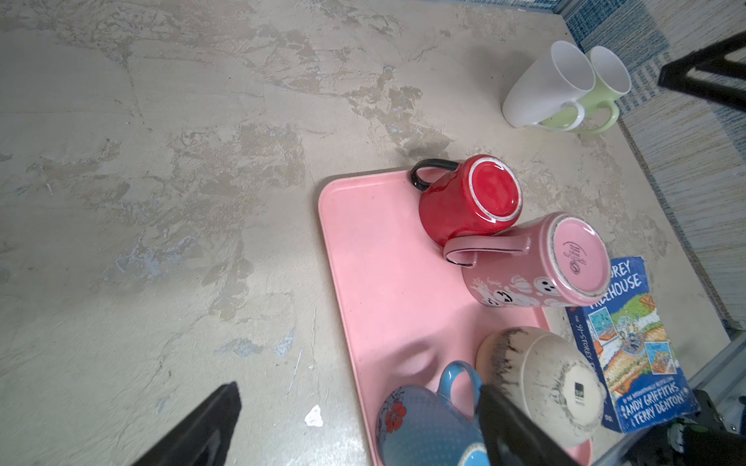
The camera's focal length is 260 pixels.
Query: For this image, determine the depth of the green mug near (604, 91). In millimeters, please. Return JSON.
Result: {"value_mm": 386}
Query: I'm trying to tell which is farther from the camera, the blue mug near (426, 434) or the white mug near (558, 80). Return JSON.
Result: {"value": "white mug"}
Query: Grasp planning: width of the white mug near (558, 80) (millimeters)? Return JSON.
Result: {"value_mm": 104}
